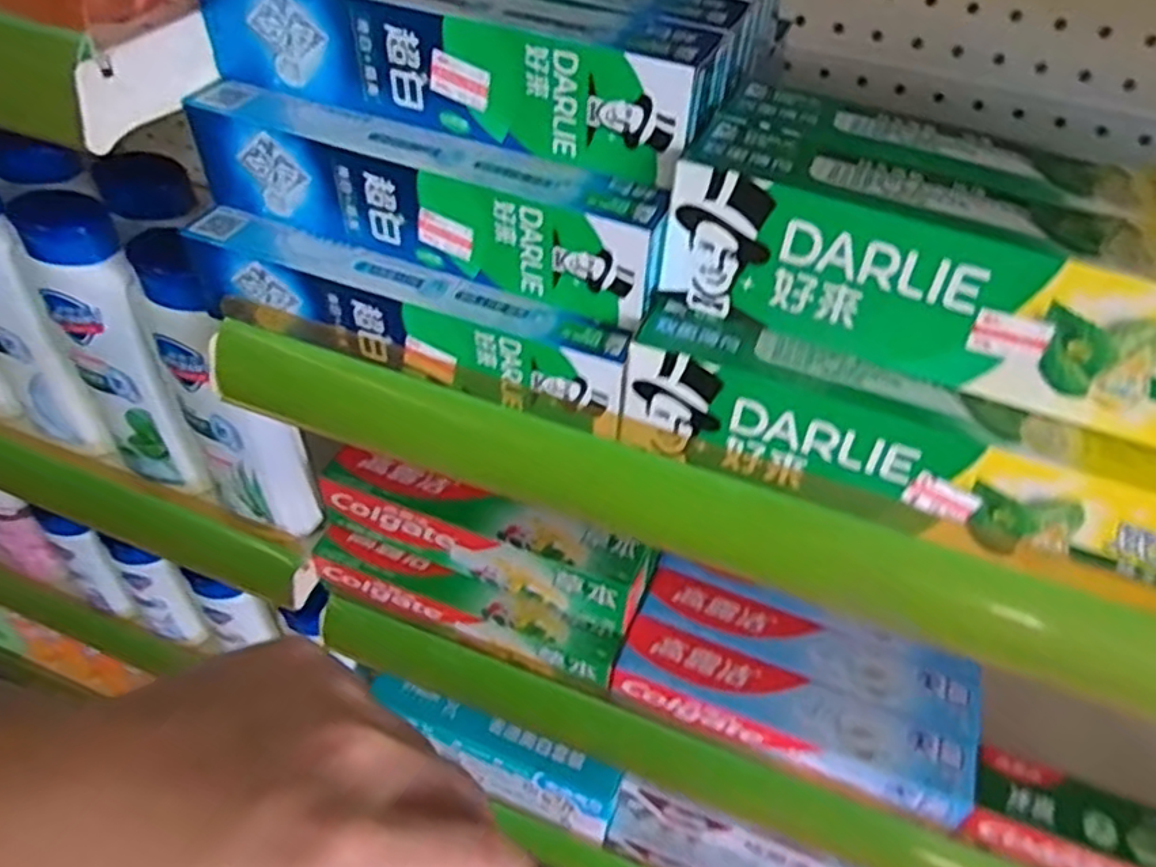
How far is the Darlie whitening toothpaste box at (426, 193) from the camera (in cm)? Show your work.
Edges: (193, 138), (659, 262)
Real size: about 19.2 cm
Apparent size = sqrt((659 - 193)^2 + (262 - 138)^2) = 482 px
Focal length: about 790 px
Depth = focal length * real size / apparent size = 790 * 19.2 / 482 = 31.5 cm
